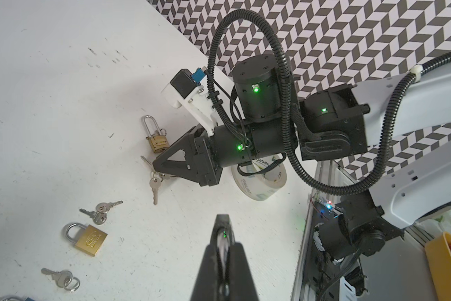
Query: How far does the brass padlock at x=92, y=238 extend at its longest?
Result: 4.5 cm
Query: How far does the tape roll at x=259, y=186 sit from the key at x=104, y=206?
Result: 25.5 cm
